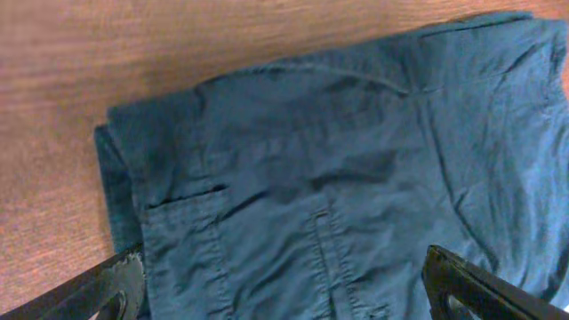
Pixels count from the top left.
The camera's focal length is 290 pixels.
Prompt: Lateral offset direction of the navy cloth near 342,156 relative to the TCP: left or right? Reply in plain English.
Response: Should be right.

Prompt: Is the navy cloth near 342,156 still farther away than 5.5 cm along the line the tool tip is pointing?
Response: yes

